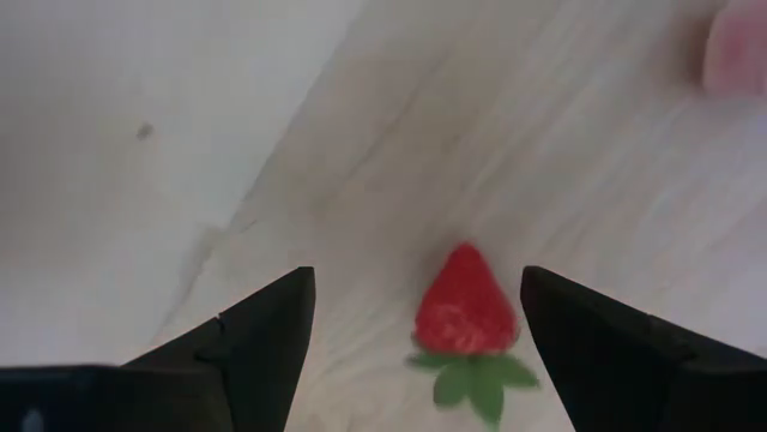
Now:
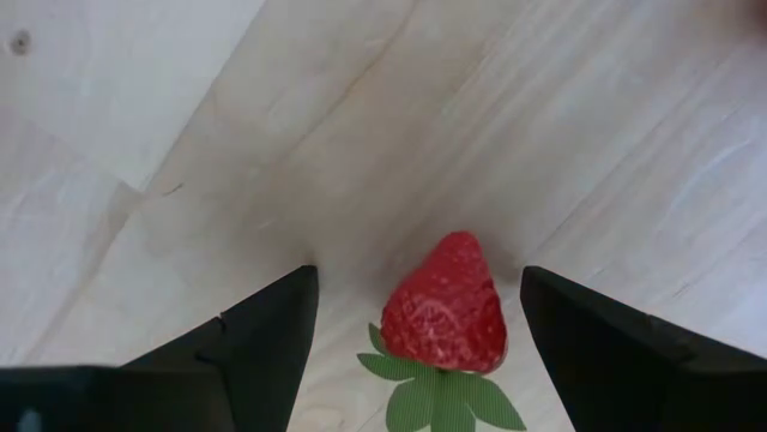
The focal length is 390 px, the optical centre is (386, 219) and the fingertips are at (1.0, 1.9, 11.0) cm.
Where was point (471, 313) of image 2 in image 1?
[479, 309]
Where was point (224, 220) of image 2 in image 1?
[285, 248]
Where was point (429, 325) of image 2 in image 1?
[448, 324]
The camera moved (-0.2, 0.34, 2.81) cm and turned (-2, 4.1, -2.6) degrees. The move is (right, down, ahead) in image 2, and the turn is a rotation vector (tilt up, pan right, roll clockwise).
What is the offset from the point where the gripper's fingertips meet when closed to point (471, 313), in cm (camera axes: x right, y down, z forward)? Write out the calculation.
Same point in image 1: (479, 309)
Lens distortion: small
Corrected for the turn = (479, 309) rotated by (2, -4.1, 2.6) degrees = (446, 297)
Disparity in x = 446 - 471 = -25 px
Pixels from centre = 446 - 386 = 60 px
Depth = (focal length × move right - pixels from centre × move ahead) / disparity = (390 × (-0.2) - 60 × 2.81) / (-25) = (-78 - 168.6) / (-25) = -246.6 / (-25) = 9.9 cm
Right of the camera = (x - centre x) × depth / focal length = (471 - 386) × 9.9 / 390 = 2.2 cm
Down from the camera = (y - centre y) × depth / focal length = (313 - 219) × 9.9 / 390 = 2.4 cm
From the fingertips = (right, down, depth) - fingertips = (2.2, 2.4, 9.9) - (1.0, 1.9, 11.0) = (1.2, 0.5, -1.1) cm
Between the fingers? yes
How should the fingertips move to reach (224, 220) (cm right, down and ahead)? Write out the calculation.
Same point in image 1: (285, 248)
Lens distortion: small
Corrected for the turn = (285, 248) rotated by (2, -4.1, 2.6) degrees = (254, 229)
Disparity in x = 254 - 224 = 30 px
Pixels from centre = 254 - 386 = -132 px
Depth = (focal length × move right - pixels from centre × move ahead) / disparity = (390 × (-0.2) - (-132) × 2.81) / 30 = (-78 - (-370.92)) / 30 = 292.92 / 30 = 9.8 cm
Right of the camera = (x - centre x) × depth / focal length = (224 - 386) × 9.8 / 390 = -4.1 cm
Down from the camera = (y - centre y) × depth / focal length = (220 - 219) × 9.8 / 390 = 0.0 cm
From the fingertips = (right, down, depth) - fingertips = (-4.1, 0.0, 9.8) - (1.0, 1.9, 11.0) = (-5.1, -1.9, -1.2) cm
Between the fingers? no
